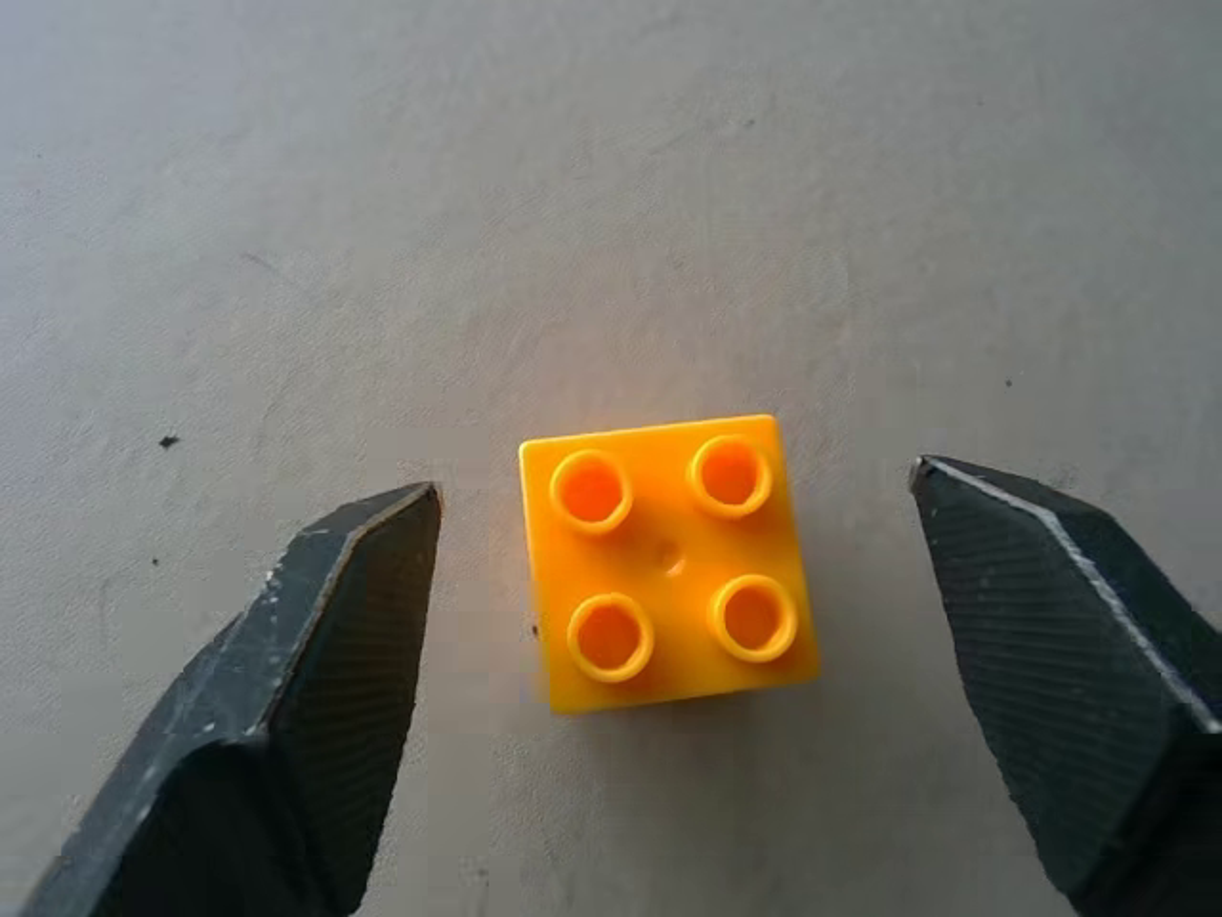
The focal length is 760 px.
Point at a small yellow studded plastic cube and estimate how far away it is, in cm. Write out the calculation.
Position in the image: (665, 556)
Edges: (647, 426), (682, 699)
Apparent span = √((682 - 647)² + (699 - 426)²) = 275 px
Actual span ≈ 3.3 cm
Depth = focal length · actual span / apparent span = 760 · 3.3 / 275 = 9.1 cm
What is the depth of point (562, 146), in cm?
14.3
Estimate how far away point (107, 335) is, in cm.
12.9
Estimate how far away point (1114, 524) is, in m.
0.073
